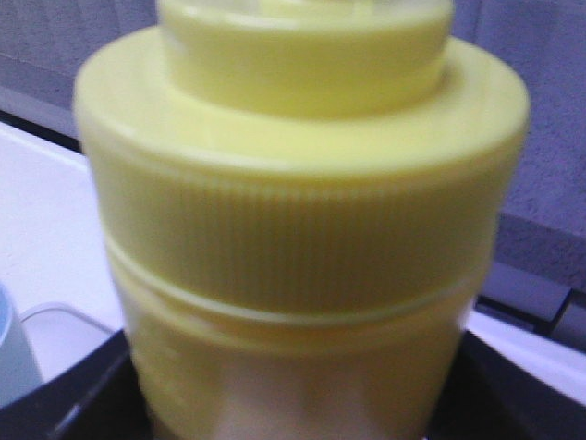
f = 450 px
(1) Roughly how far is the point at (578, 283) from the point at (280, 396) in the actual scene?
A. 0.628 m
B. 0.417 m
C. 0.277 m
Solution: C. 0.277 m
(2) I want to know how far the point at (543, 241) is from the point at (308, 384).
A. 0.260 m
B. 0.420 m
Solution: A. 0.260 m
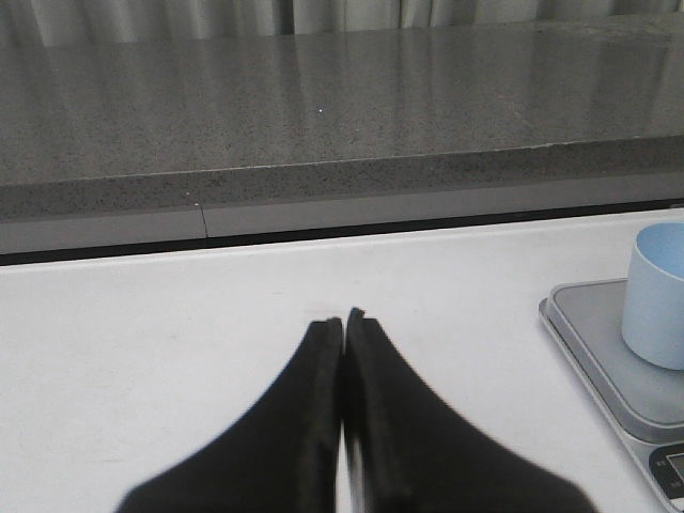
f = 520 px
(3) Roughly how far is the point at (218, 424) from the point at (90, 492) in the actual scene?
A. 0.089 m
B. 0.168 m
C. 0.048 m
D. 0.025 m
Solution: A. 0.089 m
(4) I want to know how far the point at (164, 291) is from the point at (309, 245).
A. 0.159 m
B. 1.660 m
C. 0.759 m
D. 0.347 m
Solution: A. 0.159 m
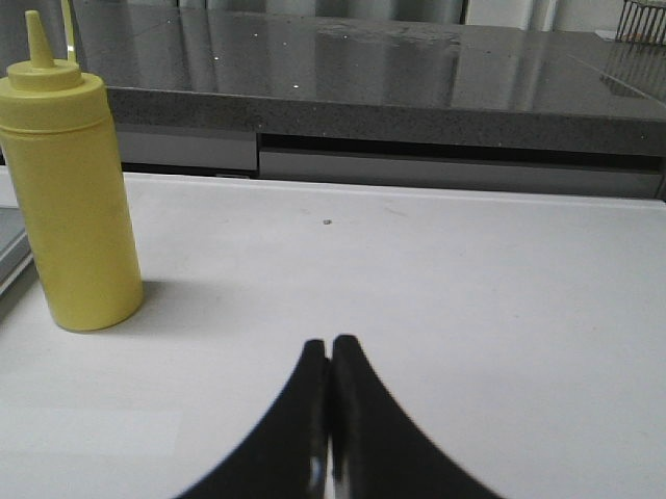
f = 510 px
(5) Roughly how far is the point at (109, 212) from the point at (464, 176) in the actual scene?
A. 0.188 m
B. 0.403 m
Solution: B. 0.403 m
(6) I want to know how far the point at (596, 261) is from the point at (606, 285).
A. 0.057 m
B. 0.039 m
Solution: B. 0.039 m
